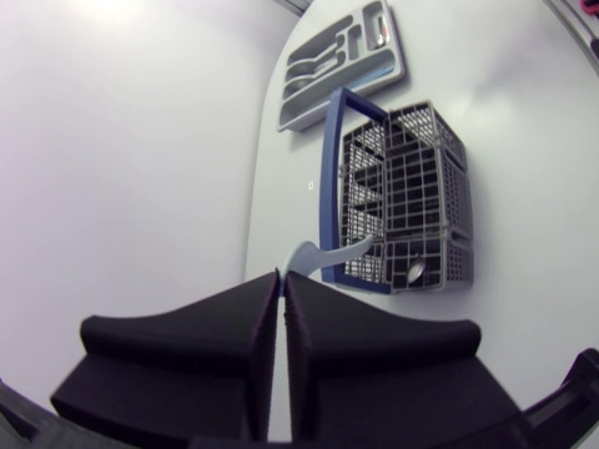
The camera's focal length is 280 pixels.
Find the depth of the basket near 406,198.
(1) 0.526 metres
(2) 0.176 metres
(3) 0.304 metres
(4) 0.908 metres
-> 3
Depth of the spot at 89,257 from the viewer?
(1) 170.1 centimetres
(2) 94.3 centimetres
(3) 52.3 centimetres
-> 3
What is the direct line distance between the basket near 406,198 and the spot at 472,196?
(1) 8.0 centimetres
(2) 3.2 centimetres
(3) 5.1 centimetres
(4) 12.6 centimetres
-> 4
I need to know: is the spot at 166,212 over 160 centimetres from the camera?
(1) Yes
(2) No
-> 2
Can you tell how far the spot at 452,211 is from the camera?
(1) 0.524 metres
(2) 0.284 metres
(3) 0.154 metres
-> 2
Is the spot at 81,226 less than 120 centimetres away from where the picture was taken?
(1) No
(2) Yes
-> 2
